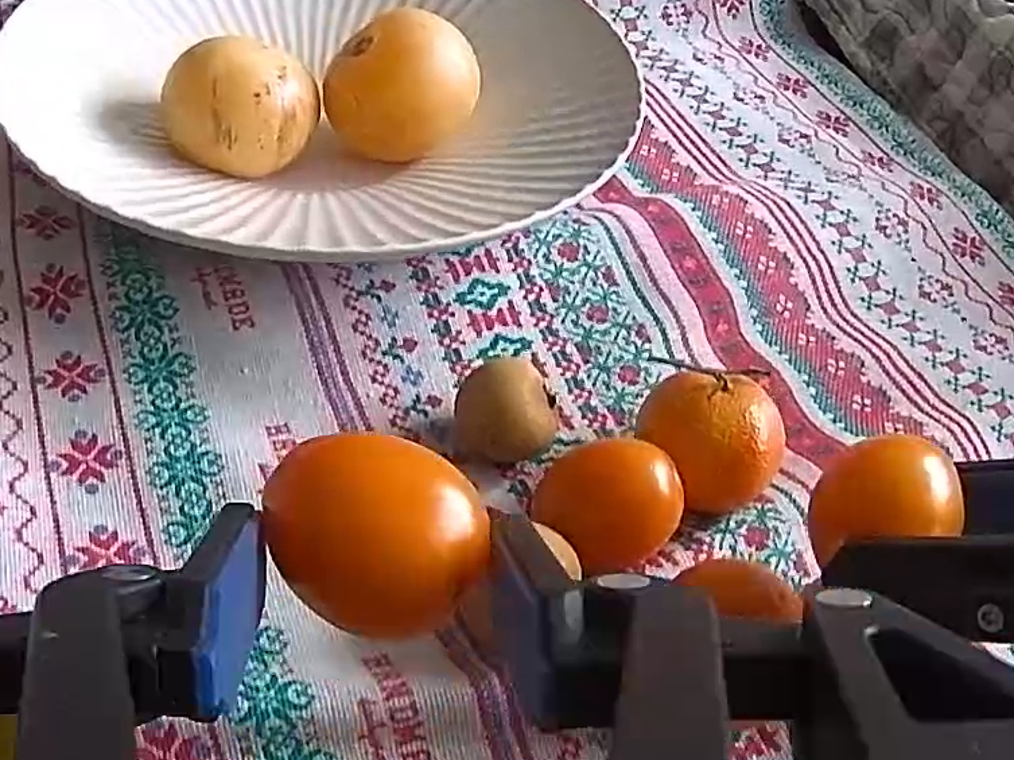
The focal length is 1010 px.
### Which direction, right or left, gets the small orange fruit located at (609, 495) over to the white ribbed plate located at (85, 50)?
left

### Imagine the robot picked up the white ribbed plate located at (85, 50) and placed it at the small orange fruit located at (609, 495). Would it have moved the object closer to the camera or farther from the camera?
closer

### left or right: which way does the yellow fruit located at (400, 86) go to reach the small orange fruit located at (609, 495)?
right

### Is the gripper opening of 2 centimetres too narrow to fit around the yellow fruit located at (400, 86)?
yes

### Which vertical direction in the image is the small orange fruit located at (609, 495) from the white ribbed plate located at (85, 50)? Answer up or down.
down

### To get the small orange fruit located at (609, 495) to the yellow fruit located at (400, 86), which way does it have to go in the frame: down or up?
up

